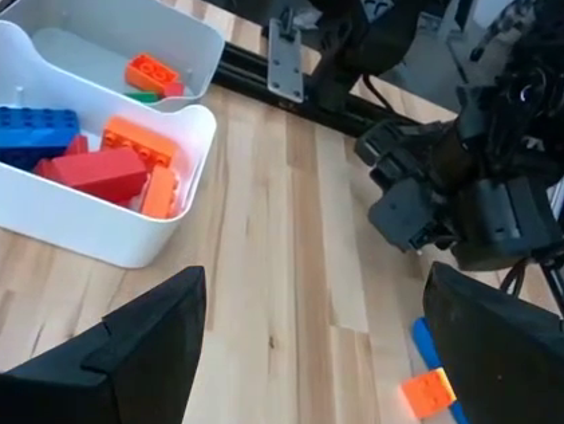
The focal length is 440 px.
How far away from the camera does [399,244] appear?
0.407 metres

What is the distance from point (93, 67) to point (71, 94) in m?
0.100

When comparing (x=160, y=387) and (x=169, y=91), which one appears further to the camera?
(x=169, y=91)

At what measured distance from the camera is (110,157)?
0.323m

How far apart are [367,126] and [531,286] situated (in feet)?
0.999

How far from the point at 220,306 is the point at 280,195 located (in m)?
0.157

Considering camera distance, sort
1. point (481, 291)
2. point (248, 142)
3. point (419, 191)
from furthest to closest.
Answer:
1. point (248, 142)
2. point (419, 191)
3. point (481, 291)

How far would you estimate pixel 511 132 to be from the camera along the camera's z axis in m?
0.307

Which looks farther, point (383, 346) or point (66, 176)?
point (383, 346)

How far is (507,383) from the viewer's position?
75mm

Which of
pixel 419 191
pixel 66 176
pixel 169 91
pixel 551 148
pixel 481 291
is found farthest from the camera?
pixel 169 91

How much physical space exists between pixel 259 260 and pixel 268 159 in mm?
142

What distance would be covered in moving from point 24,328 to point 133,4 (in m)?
0.339

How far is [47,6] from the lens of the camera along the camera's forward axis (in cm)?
44.7

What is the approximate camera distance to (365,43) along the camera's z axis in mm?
487

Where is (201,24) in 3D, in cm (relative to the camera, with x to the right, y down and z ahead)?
(-8.5, -19.8, 45.7)

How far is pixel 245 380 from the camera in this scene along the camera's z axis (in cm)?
33.5

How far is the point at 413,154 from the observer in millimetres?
462

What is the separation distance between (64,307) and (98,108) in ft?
0.588

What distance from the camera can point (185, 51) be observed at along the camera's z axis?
18.82 inches

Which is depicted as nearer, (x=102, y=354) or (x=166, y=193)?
(x=102, y=354)

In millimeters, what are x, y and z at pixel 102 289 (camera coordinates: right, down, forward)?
(-137, 59, 327)

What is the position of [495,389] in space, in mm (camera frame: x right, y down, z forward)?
(39, 32, 79)
